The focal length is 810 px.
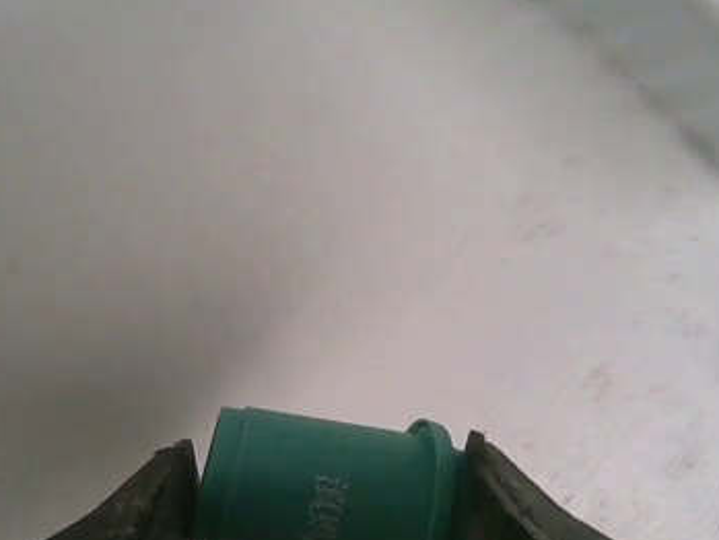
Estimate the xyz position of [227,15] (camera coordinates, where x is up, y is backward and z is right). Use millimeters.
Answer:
(70, -230, -37)

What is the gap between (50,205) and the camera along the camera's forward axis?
21.8 cm

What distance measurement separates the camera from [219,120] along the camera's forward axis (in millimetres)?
227

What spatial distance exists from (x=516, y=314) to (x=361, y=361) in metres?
0.046

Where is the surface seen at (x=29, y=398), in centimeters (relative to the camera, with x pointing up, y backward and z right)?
(-3.5, -21.1, -9.0)

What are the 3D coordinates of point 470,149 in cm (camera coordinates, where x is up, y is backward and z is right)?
(3.3, -23.5, 3.1)

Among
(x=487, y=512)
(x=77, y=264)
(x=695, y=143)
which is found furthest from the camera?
(x=695, y=143)

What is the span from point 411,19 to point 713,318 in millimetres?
121

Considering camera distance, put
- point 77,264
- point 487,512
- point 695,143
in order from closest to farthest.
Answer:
point 487,512, point 77,264, point 695,143

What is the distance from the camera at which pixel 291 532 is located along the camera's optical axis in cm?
12.2

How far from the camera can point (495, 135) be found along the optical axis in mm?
237

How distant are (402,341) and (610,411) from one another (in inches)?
2.48

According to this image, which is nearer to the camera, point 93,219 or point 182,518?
point 182,518

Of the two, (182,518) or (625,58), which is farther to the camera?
(625,58)

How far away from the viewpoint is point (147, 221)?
8.69 inches

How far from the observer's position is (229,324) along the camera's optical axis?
221 millimetres

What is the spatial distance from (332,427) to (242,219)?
10.4 cm

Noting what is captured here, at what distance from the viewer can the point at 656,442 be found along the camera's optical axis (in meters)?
0.233

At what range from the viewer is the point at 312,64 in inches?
9.13

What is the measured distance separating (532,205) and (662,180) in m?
0.039

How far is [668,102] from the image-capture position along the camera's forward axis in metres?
0.236

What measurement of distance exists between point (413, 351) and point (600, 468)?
0.208 ft

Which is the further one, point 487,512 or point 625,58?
point 625,58
